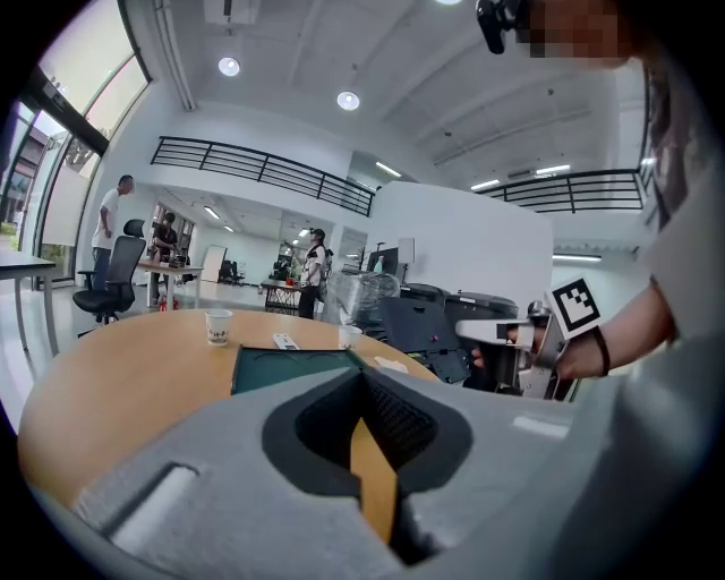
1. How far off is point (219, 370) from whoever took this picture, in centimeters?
28 cm
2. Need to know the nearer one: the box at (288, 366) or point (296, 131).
the box at (288, 366)
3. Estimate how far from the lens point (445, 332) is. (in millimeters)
933 mm
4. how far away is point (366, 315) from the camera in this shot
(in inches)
54 in
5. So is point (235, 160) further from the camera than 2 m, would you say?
yes
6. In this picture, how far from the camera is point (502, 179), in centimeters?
488 cm
